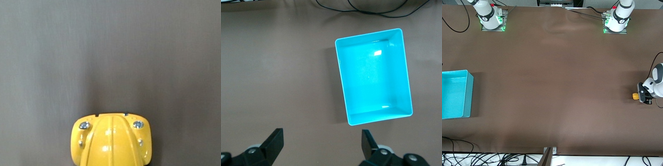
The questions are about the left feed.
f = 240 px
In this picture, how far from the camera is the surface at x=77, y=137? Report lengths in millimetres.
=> Estimated at 135 mm.
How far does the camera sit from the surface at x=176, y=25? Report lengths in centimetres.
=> The depth is 15.0 cm.
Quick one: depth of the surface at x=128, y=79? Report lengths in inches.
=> It's roughly 6.0 in from the lens.
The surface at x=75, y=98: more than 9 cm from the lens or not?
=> Yes.
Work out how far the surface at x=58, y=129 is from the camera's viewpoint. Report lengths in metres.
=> Somewhere near 0.154 m.
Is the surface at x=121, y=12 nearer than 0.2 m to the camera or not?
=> Yes.
